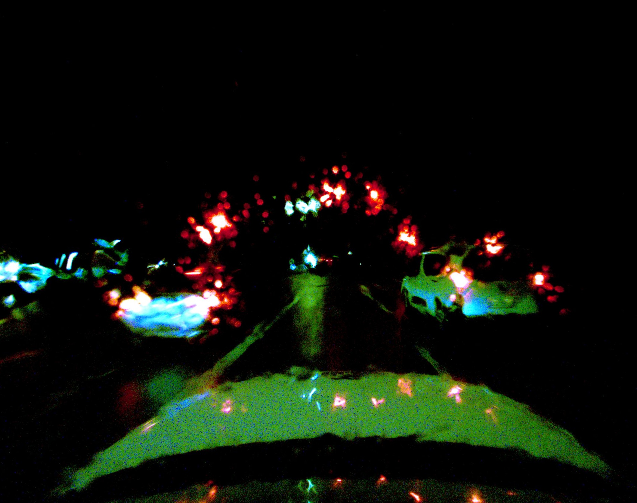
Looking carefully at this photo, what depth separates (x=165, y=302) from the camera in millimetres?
5270

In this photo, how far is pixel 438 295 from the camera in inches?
233

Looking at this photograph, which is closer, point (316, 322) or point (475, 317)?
point (475, 317)

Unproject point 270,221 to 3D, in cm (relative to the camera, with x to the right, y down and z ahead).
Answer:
(-541, -339, 3410)

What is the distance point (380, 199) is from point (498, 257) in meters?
17.0

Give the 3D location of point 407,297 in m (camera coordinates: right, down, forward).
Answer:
(2.68, 1.35, 8.50)

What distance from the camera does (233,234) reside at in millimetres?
12884

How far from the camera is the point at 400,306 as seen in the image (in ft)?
29.7

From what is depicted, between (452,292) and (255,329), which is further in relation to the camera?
(255,329)

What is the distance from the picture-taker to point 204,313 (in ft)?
17.2

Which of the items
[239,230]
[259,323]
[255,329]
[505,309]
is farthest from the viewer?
[239,230]

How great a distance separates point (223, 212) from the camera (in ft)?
41.9

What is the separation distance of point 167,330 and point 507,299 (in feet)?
19.6

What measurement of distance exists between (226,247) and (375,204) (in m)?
12.6

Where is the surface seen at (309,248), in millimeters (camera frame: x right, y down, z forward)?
(-1154, -421, 41549)

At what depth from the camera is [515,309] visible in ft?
16.1

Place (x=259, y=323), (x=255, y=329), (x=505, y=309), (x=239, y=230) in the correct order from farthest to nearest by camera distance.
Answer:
1. (x=239, y=230)
2. (x=259, y=323)
3. (x=255, y=329)
4. (x=505, y=309)

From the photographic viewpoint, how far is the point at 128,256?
48773 millimetres

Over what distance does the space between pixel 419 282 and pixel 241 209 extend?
8494mm

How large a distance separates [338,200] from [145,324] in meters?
17.8

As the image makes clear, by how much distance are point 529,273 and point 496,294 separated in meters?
0.72

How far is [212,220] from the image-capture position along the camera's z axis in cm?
3283

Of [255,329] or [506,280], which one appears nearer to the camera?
[506,280]
